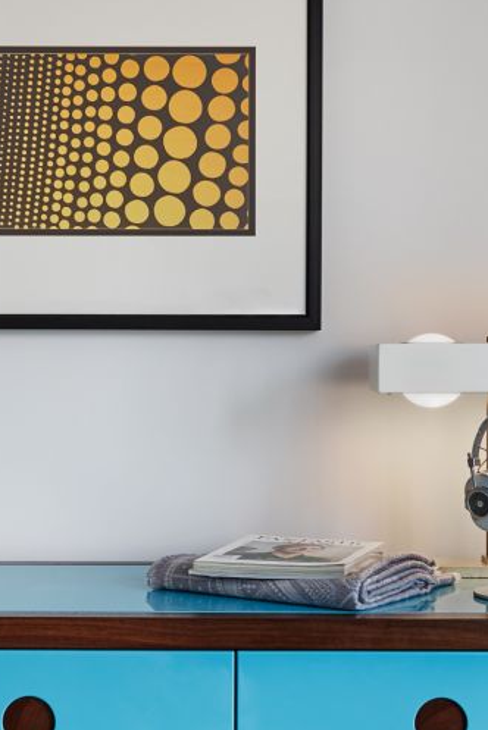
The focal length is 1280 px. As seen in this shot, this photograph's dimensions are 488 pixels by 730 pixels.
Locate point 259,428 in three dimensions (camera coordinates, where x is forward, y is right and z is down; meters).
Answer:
(2.30, 0.03, 0.11)

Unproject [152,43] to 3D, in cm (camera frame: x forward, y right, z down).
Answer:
(229, -16, -56)

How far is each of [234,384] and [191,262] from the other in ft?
0.75

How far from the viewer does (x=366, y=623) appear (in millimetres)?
1750

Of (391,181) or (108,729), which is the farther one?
(391,181)

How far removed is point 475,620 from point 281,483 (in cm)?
60

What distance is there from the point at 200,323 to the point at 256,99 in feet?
1.33

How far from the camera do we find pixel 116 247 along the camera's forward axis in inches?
89.6

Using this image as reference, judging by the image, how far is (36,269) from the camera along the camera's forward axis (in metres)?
2.28

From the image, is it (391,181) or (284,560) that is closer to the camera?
(284,560)

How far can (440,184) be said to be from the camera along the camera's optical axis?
2313mm

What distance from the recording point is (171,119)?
2284 mm

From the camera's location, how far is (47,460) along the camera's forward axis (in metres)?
2.28

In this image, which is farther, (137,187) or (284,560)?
(137,187)

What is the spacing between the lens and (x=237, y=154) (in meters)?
2.29

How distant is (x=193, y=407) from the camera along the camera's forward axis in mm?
2295

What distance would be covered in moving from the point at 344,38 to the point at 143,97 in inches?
14.6

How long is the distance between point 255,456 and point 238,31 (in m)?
0.75

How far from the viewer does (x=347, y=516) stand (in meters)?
2.30

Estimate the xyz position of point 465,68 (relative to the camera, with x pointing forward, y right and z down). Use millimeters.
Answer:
(2320, 392, -524)

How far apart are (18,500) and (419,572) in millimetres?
762
